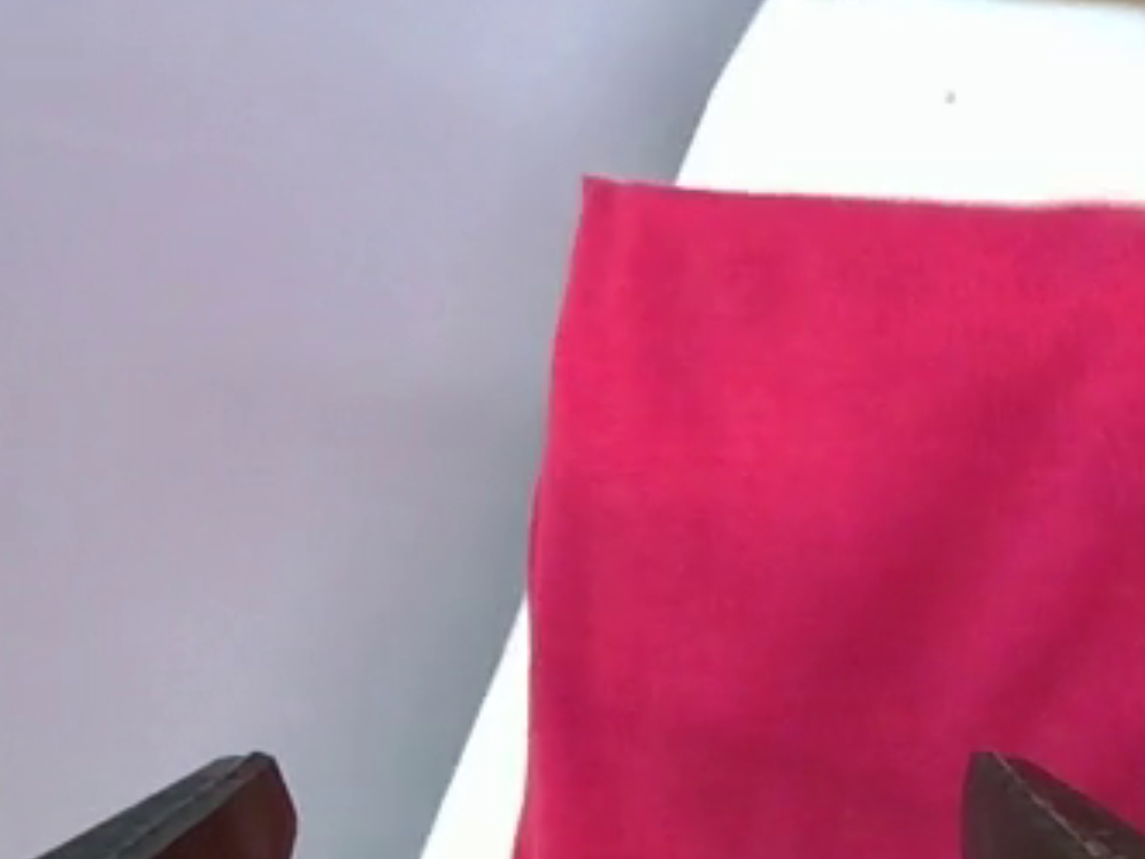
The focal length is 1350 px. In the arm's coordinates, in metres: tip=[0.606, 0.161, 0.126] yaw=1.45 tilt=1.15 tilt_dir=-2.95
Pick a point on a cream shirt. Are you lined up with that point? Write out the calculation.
Cream shirt: at (943, 77)
Going straight down, the gripper lands at: (842, 795)
Error right in the image ≈ 0.017 m
Error up in the image ≈ 0.110 m
Image right, in the arm's axes = (cos(yaw), sin(yaw)) = (cos(1.45), sin(1.45)) = (0.121, 0.993)
Image up, in the arm's axes = (-sin(yaw), cos(yaw)) = (-0.993, 0.121)
Move = error right × image right + error up × image up = 0.017 × (0.121, 0.993) + 0.110 × (-0.993, 0.121) = (-0.107, 0.030) m
Goal = tip + move = (0.606, 0.161) + (-0.107, 0.030) = (0.499, 0.191) m
Distance to move = √((-0.107)² + 0.030²) = 0.111 m
Lined up (within 0.02 m)? 0.111 ≥ 0.02, so no
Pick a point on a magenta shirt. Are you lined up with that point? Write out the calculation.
Magenta shirt: at (1115, 653)
Going straight down, the gripper lands at: (842, 795)
Error right in the image ≈ 0.040 m
Error up in the image ≈ 0.016 m
Image right, in the arm's axes = (cos(yaw), sin(yaw)) = (cos(1.45), sin(1.45)) = (0.121, 0.993)
Image up, in the arm's axes = (-sin(yaw), cos(yaw)) = (-0.993, 0.121)
Move = error right × image right + error up × image up = 0.040 × (0.121, 0.993) + 0.016 × (-0.993, 0.121) = (-0.011, 0.042) m
Goal = tip + move = (0.606, 0.161) + (-0.011, 0.042) = (0.595, 0.203) m
Distance to move = √((-0.011)² + 0.042²) = 0.043 m
Lined up (within 0.02 m)? 0.043 ≥ 0.02, so no
